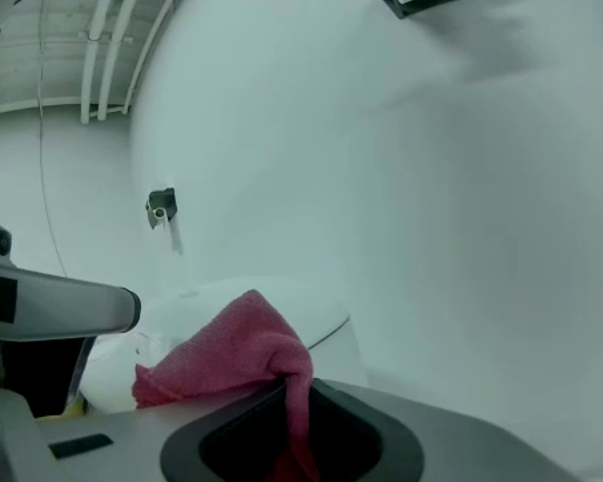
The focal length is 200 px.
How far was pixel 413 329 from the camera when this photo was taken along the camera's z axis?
277 millimetres

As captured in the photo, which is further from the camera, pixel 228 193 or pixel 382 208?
pixel 228 193

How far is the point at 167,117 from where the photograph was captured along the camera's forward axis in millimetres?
869

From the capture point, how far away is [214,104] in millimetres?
571

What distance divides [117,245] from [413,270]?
6.944ft

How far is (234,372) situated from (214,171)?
0.628 meters

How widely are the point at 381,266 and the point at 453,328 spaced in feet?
0.477

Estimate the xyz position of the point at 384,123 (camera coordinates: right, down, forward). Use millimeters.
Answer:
(125, -185, 289)

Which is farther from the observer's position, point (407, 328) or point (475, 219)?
point (407, 328)

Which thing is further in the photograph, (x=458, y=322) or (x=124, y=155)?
(x=124, y=155)

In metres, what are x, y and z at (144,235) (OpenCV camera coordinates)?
(-1.288, -0.098, 1.427)

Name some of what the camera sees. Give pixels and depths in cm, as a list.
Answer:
- pink cloth (226, 345): 9.3 cm

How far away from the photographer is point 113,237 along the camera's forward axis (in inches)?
55.56

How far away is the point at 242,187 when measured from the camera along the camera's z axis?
513 mm

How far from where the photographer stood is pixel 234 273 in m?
0.582

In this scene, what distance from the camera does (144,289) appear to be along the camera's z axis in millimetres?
1484

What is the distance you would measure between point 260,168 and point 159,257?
1.124 meters

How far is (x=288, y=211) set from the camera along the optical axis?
425 mm
